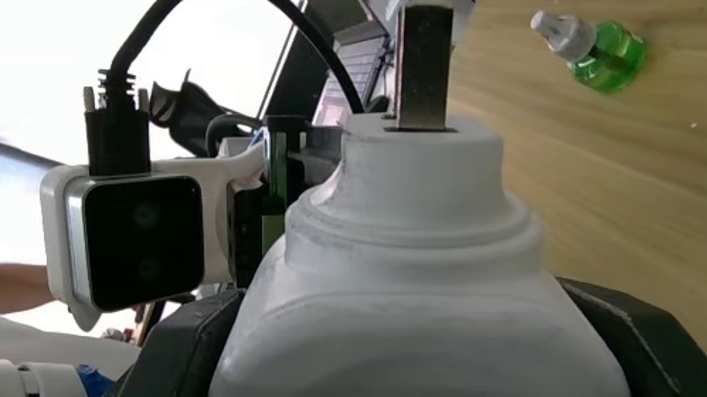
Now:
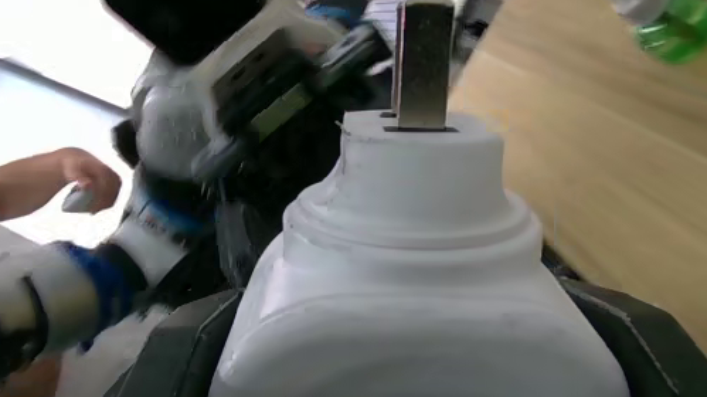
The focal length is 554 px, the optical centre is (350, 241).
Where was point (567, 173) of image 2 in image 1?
[526, 202]
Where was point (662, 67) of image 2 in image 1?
[598, 96]
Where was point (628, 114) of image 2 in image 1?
[574, 141]
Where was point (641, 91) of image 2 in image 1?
[583, 120]
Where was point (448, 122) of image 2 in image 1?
on the gripper
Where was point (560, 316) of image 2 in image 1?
on the gripper
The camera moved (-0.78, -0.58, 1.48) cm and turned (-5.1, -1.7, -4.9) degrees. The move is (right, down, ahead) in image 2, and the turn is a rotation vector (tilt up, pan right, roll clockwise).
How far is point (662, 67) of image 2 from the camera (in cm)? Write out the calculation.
Same point in image 1: (598, 96)
Lens distortion: small
With the camera's turn undone = (598, 96) rotated by (5.1, 1.7, 4.9) degrees = (639, 63)
Shift in x = 639 - 662 = -23 px
Pixels from centre = 639 - 350 = 289 px
Depth = (focal length × move right - pixels from centre × move ahead) / shift = (554 × (-0.78) - 289 × 1.48) / (-23) = (-432.12 - 427.72) / (-23) = -859.84 / (-23) = 37.4 cm
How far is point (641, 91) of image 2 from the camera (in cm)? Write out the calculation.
Same point in image 1: (583, 120)
Lens distortion: small
With the camera's turn undone = (583, 120) rotated by (5.1, 1.7, 4.9) degrees = (620, 87)
Shift in x = 620 - 641 = -21 px
Pixels from centre = 620 - 350 = 270 px
Depth = (focal length × move right - pixels from centre × move ahead) / shift = (554 × (-0.78) - 270 × 1.48) / (-21) = (-432.12 - 399.6) / (-21) = -831.72 / (-21) = 39.6 cm
